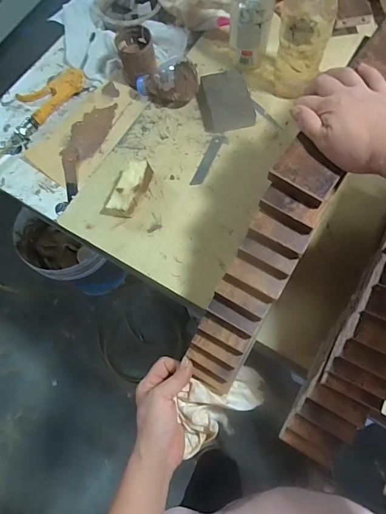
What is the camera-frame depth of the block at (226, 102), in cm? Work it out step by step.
Opposite edges: (216, 72), (231, 131)
Actual size across the view ~ 9.8 cm
Apparent size = sqrt((231 - 216)**2 + (131 - 72)**2) = 61 px
Focal length ~ 360 px
Depth = focal length * actual size / apparent size = 360 * 9.8 / 61 = 57.8 cm
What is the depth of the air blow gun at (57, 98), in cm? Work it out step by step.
Opposite edges: (11, 139), (83, 72)
Actual size across the view ~ 17.2 cm
Apparent size = sqrt((83 - 11)**2 + (139 - 72)**2) = 98 px
Depth = focal length * actual size / apparent size = 360 * 17.2 / 98 = 63.2 cm
